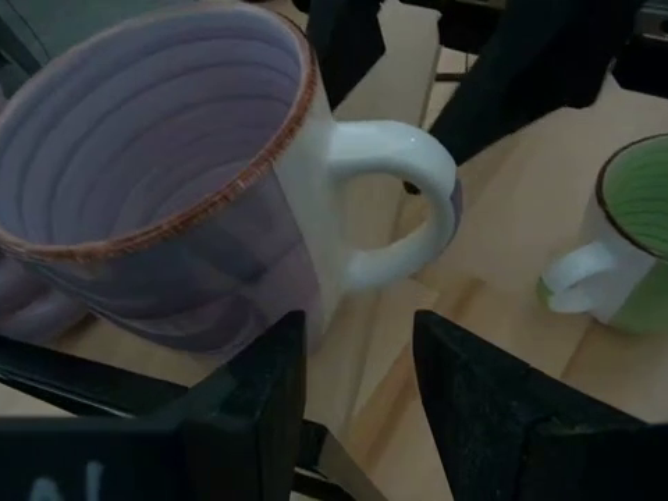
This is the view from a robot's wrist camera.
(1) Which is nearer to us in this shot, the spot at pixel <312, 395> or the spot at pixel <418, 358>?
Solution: spot at pixel <418, 358>
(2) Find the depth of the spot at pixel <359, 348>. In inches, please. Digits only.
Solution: 6.5
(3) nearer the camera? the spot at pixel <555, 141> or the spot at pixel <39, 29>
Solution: spot at pixel <555, 141>
